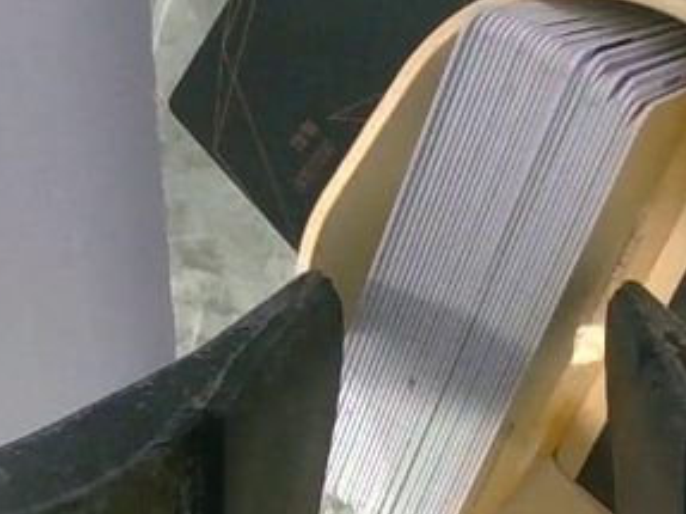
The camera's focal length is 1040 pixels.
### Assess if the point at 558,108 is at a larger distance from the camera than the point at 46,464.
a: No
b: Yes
b

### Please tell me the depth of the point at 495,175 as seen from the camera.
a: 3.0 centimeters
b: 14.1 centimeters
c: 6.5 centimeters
b

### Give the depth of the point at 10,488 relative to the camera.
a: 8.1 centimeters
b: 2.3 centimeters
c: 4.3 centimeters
a

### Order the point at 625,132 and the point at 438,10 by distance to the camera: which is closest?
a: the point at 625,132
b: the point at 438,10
a

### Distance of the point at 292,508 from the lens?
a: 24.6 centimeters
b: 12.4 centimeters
b

